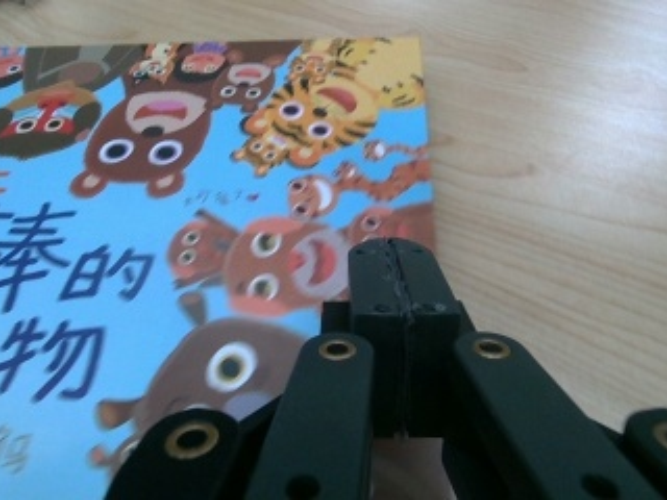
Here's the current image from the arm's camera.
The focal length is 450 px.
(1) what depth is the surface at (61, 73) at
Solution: 20.3 cm
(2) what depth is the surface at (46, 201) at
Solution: 16.2 cm
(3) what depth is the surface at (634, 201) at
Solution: 15.7 cm
